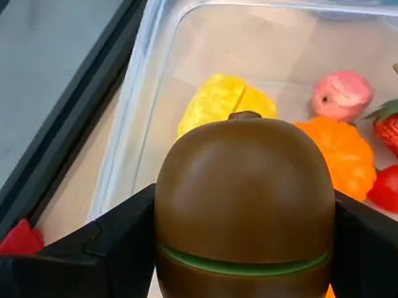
1. is the point at x=227, y=86 behind the point at x=15, y=142 depth-wise
(Y/N)
N
2. How far does the point at x=28, y=52 lie from the point of view of this shot? Don't use digits.
One hundred twenty-three centimetres
3. Order the point at x=388, y=83 and the point at x=126, y=296 by distance to the camera: which is closest?
The point at x=126, y=296
4. What is the true 3D distance from the point at x=252, y=238 to the point at x=15, y=142? Don't use digits.
One hundred twenty-eight centimetres
